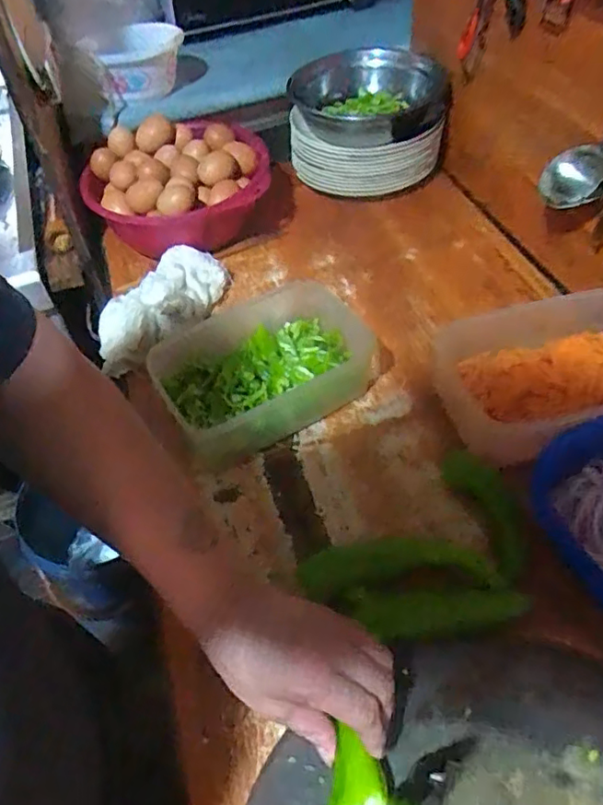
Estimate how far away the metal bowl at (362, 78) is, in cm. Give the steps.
Edge pixels: (292, 105), (449, 82)
Actual span ≈ 22.6 cm
Apparent span = √((449 − 292)² + (105 − 82)²) = 159 px
Focal length ≈ 580 px
Distance from the camera = focal length × actual span ÷ apparent span = 580 × 22.6 ÷ 159 = 82.4 cm
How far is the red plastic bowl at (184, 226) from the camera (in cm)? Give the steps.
Edge pixels: (84, 205), (270, 155)
Actual span ≈ 27.1 cm
Apparent span = √((270 − 84)² + (205 − 155)²) = 193 px
Distance from the camera = focal length × actual span ÷ apparent span = 580 × 27.1 ÷ 193 = 81.4 cm
